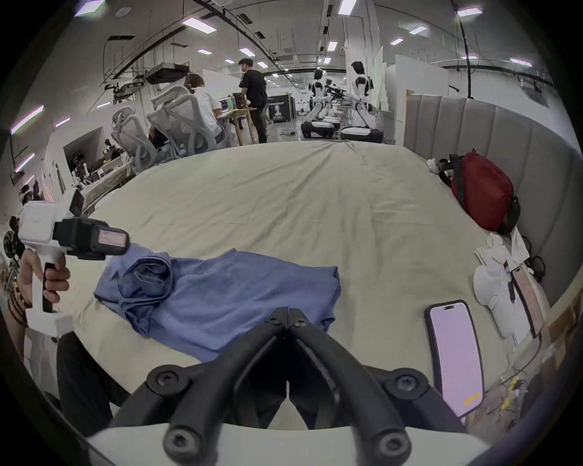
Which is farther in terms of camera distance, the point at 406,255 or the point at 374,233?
the point at 374,233

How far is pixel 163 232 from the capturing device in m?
0.33

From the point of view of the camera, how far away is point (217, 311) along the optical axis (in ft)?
0.56

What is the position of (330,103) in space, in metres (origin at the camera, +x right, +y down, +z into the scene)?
(0.808, -2.665, 2.857)

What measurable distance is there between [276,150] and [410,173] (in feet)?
1.98

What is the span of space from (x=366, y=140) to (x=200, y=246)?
287.7 centimetres

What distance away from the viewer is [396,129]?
7.184 ft

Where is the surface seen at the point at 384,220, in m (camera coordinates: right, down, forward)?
(0.184, -0.025, 0.309)

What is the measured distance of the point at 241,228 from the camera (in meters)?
0.32

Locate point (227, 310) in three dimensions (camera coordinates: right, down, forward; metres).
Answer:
(-0.071, 0.086, 0.173)

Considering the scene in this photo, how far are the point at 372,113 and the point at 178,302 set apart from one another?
331.4 centimetres

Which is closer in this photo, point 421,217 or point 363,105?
point 421,217

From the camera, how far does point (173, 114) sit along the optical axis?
0.85 metres

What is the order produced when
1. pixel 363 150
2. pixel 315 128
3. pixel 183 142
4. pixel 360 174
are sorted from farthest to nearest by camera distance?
pixel 315 128 → pixel 183 142 → pixel 363 150 → pixel 360 174

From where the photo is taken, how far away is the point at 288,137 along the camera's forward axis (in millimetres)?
3687

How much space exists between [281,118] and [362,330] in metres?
7.79

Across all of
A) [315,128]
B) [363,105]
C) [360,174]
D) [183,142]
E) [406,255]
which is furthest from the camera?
[315,128]

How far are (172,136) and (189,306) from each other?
1493 millimetres

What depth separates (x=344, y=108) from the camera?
9.561 ft

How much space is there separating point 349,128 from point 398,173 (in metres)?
2.54

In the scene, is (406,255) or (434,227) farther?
(434,227)

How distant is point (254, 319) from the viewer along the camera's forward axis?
16.5cm

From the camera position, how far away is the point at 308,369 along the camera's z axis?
0.202 feet
